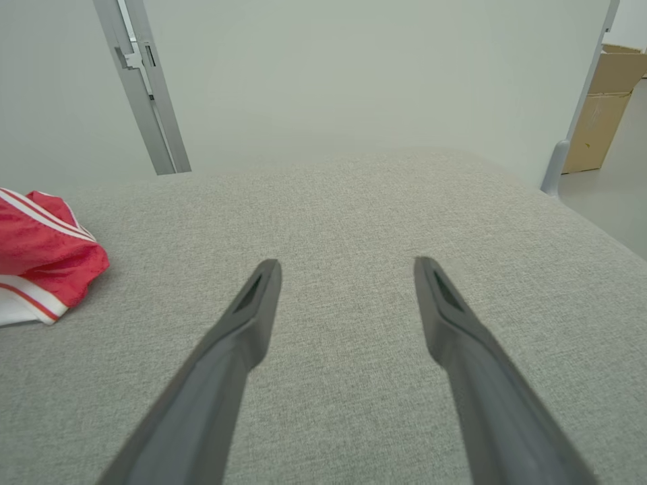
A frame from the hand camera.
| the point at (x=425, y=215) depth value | 33.5 centimetres |
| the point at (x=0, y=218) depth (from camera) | 22.3 centimetres |
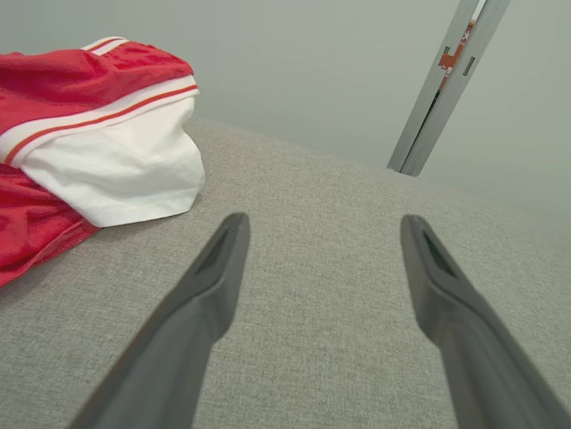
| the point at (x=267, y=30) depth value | 67.5 centimetres |
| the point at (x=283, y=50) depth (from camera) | 69.2 centimetres |
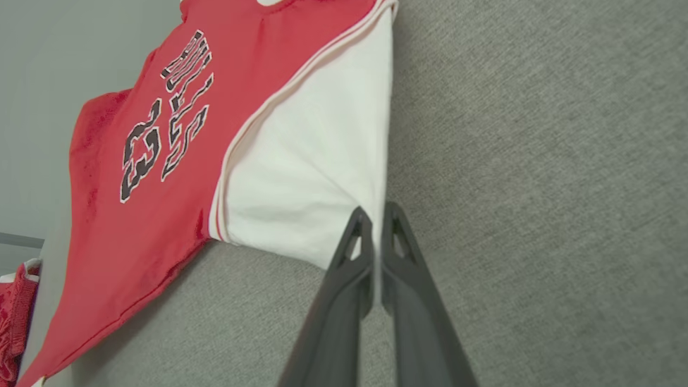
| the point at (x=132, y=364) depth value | 26.2 centimetres |
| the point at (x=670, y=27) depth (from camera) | 10.1 centimetres |
